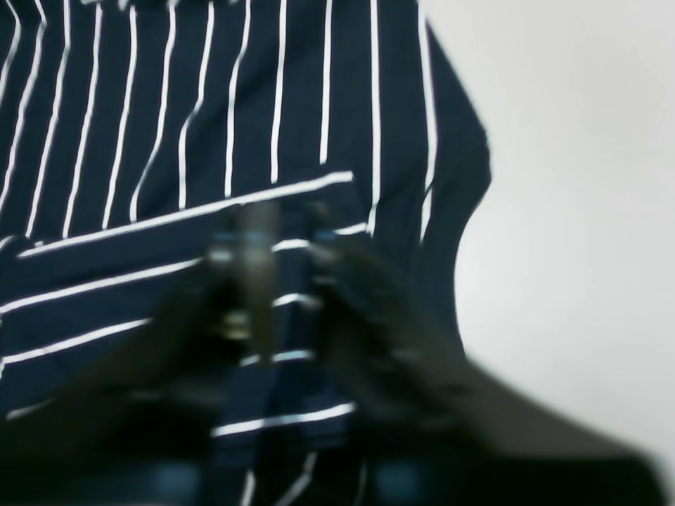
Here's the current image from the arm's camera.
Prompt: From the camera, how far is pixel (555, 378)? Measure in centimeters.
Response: 17.4 centimeters

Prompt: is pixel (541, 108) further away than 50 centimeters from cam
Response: no

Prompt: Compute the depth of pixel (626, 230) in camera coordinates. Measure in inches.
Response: 7.4 inches

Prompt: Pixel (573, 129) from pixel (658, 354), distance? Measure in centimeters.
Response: 11.1 centimeters

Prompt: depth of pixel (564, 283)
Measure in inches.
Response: 7.3 inches

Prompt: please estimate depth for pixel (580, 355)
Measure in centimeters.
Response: 17.5 centimeters

